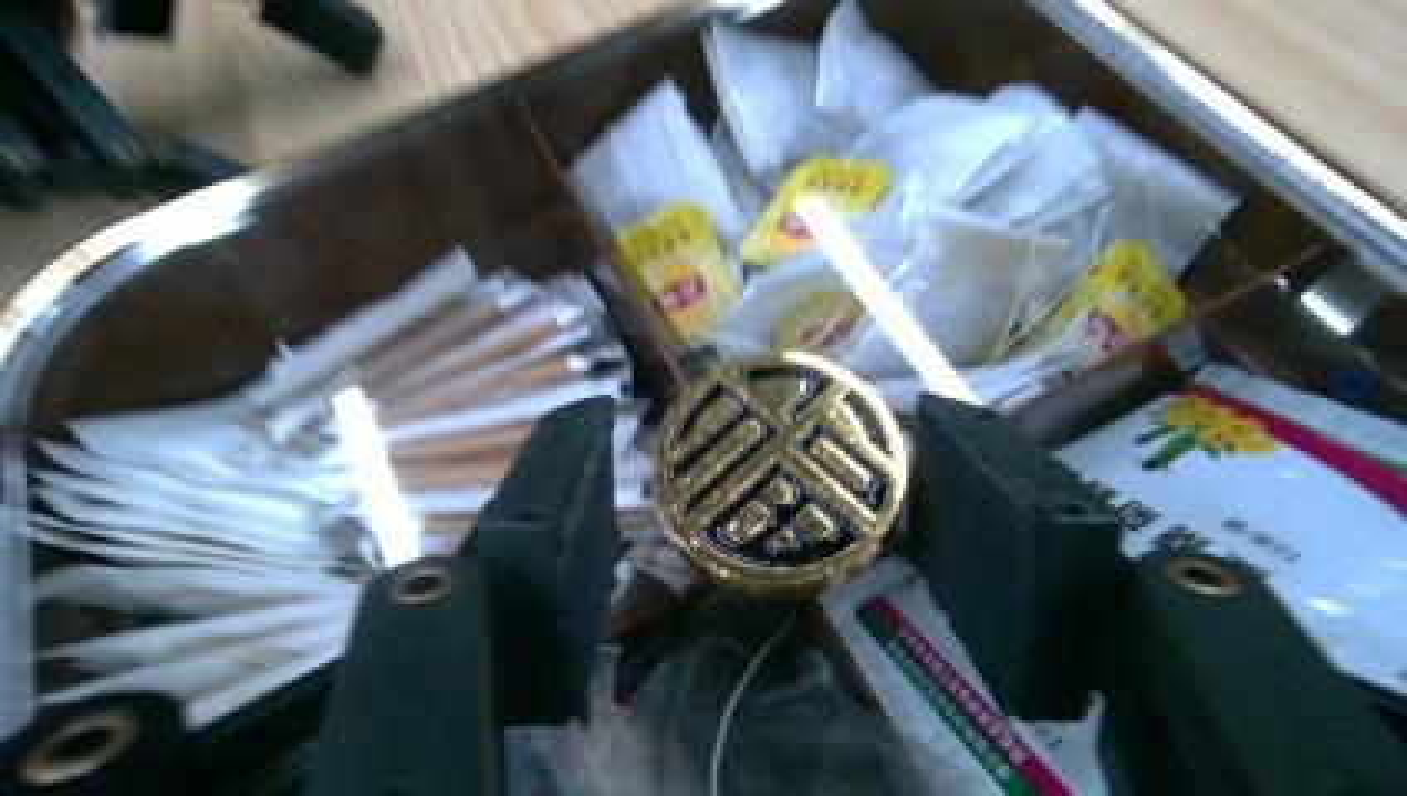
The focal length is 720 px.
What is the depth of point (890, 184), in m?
0.153
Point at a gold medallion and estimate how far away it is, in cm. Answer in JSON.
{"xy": [778, 446], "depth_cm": 8.2}
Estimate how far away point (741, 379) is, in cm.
8.6
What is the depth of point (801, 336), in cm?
14.7
